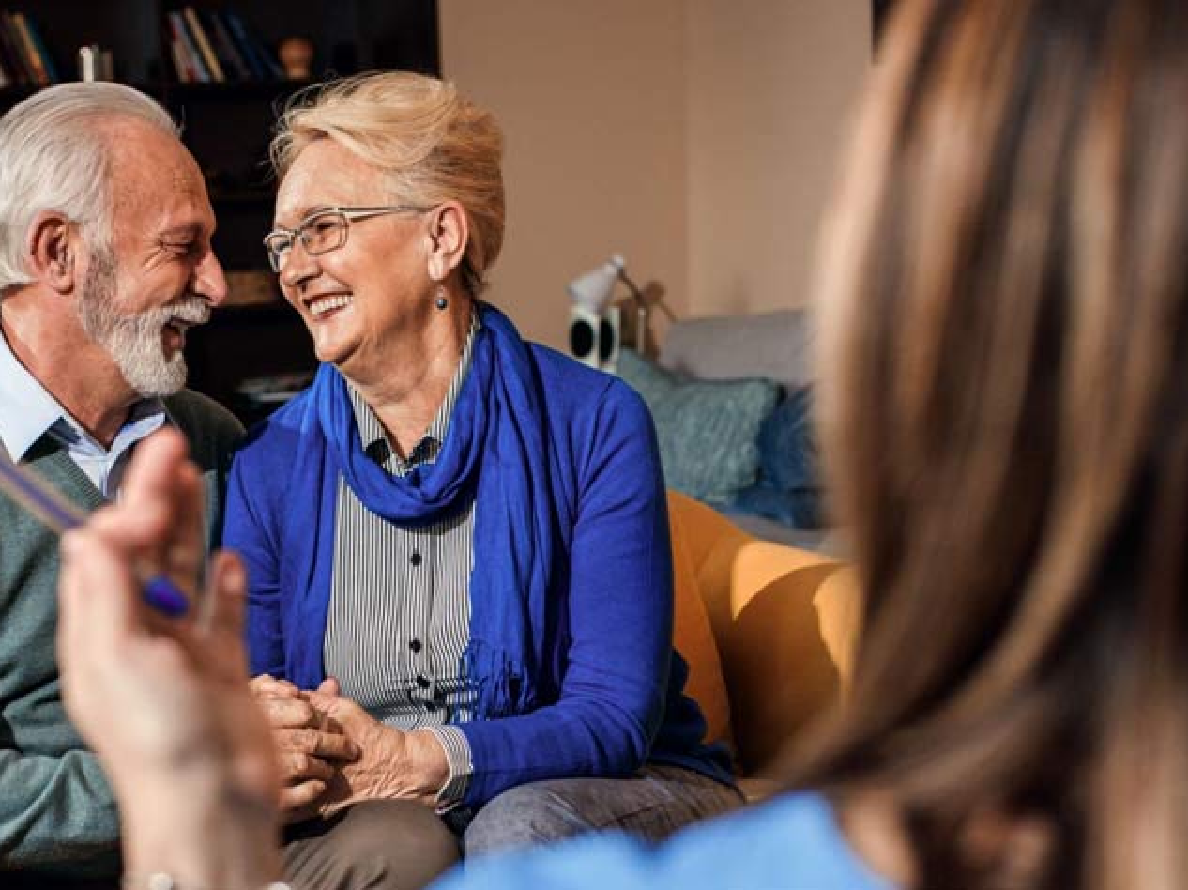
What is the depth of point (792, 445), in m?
3.930
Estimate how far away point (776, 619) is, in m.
2.285
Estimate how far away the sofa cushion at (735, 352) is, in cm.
464.8
